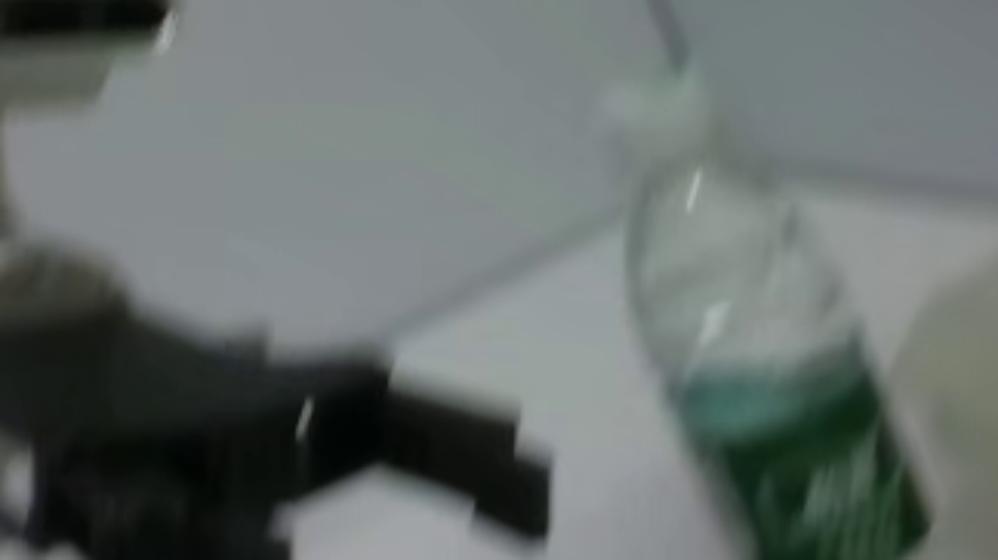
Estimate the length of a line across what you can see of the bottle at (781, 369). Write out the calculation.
Actual size: about 5.5 cm
Edges: (676, 411), (862, 337)
Size in the image = sqrt((862 - 676)^2 + (411 - 337)^2) = 200 px
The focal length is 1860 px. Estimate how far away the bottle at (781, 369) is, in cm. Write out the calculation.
Distance from the camera = focal length * actual size / size in the image = 1860 * 5.5 / 200 = 51.1 cm
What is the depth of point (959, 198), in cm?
86.0
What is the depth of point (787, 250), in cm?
51.3
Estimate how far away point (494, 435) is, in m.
0.453
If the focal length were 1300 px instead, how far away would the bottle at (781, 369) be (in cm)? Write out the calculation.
Distance from the camera = focal length * actual size / size in the image = 1300 * 5.5 / 200 = 35.8 cm
